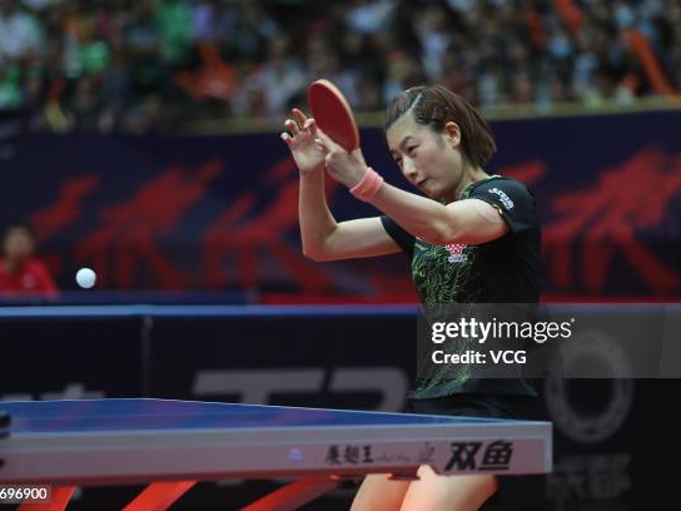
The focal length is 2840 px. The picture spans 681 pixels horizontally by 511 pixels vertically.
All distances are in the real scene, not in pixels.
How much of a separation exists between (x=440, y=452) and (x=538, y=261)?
1.52 meters

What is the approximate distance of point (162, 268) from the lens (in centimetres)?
2654

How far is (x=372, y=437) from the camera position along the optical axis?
6.64m

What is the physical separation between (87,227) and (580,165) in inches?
225

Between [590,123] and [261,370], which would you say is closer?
[261,370]

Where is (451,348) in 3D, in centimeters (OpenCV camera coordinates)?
(31, 26, 800)

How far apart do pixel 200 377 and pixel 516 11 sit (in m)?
14.2

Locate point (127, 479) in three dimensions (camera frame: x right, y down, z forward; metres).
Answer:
(-0.47, 0.49, 6.23)

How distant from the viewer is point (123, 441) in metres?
6.27

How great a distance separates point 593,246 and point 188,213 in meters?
5.31

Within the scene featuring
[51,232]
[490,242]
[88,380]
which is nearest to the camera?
[490,242]

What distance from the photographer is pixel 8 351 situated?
13.4 meters

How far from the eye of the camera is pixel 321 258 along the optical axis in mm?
8867

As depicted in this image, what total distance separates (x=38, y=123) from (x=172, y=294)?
3.98m

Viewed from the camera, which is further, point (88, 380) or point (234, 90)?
point (234, 90)

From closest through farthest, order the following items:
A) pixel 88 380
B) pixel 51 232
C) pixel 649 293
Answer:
pixel 88 380
pixel 649 293
pixel 51 232

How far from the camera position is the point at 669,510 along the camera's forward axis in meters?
14.4

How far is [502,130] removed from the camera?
24.0m

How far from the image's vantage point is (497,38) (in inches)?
1069

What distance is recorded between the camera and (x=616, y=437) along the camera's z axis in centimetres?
1445

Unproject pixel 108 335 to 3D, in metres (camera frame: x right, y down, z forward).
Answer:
(-1.12, 0.38, 13.67)

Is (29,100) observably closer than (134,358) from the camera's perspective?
No

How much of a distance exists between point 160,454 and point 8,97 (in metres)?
24.5
